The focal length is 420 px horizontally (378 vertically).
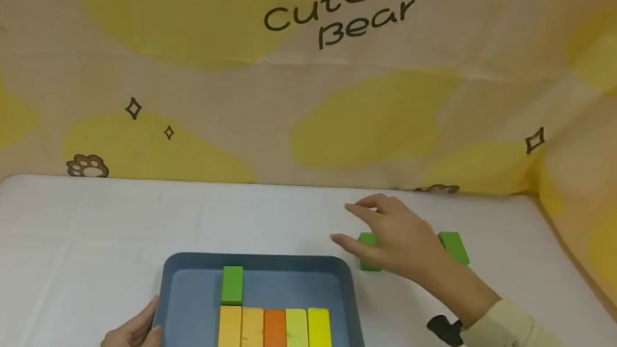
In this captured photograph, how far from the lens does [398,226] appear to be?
50.5cm

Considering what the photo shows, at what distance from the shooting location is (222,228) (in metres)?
0.67

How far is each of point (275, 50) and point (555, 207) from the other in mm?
560

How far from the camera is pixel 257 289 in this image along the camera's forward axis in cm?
59.0

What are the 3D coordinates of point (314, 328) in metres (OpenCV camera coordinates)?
(0.007, 0.235, 0.567)

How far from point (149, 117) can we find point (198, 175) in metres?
0.15

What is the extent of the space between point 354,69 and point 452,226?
34.1 cm

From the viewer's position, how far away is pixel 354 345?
55.7cm

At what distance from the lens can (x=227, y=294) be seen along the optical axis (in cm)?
56.9

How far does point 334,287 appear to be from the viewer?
24.27 inches

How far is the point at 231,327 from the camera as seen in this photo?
1.787ft

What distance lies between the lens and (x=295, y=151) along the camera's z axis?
0.71 meters

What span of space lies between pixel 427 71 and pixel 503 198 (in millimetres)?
342

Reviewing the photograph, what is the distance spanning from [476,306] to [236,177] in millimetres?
439

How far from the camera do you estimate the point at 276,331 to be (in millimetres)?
550

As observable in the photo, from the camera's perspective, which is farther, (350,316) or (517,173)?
(517,173)

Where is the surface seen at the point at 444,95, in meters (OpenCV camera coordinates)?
(0.190, -0.123, 0.653)

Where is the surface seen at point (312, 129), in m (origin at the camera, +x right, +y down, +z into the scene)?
(0.005, -0.076, 0.686)

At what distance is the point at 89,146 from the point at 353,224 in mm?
466
